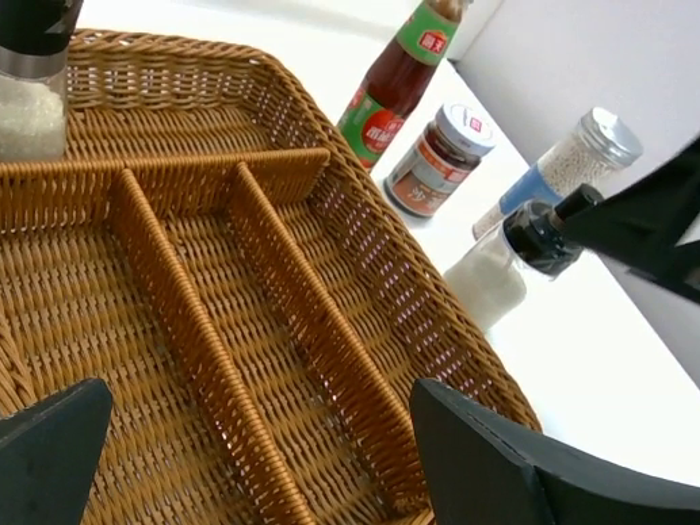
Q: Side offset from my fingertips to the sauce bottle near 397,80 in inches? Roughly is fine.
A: Right: 4 inches.
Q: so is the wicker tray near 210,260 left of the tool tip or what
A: Yes.
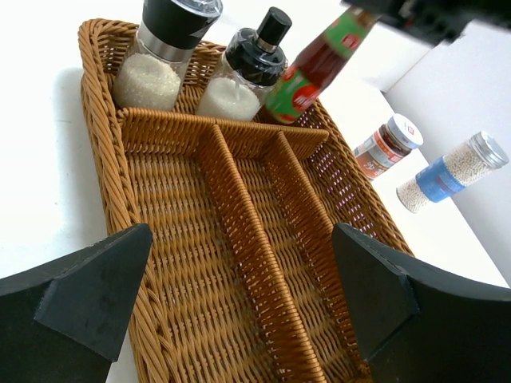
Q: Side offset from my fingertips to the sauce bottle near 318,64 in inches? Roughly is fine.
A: Right: 3 inches.
